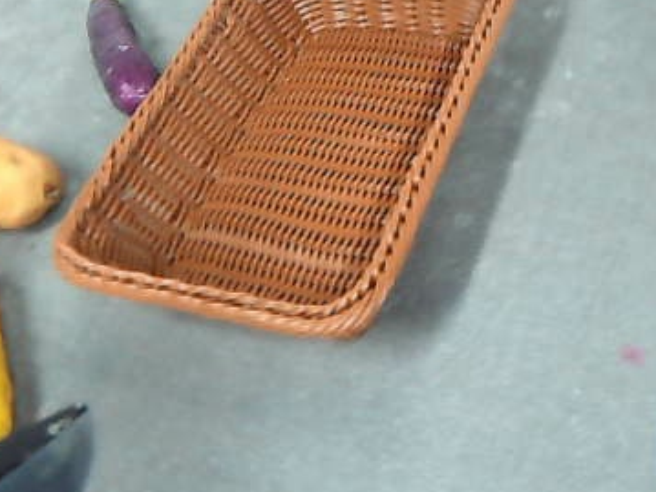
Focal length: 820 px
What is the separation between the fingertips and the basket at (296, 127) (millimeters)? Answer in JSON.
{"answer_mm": 410}
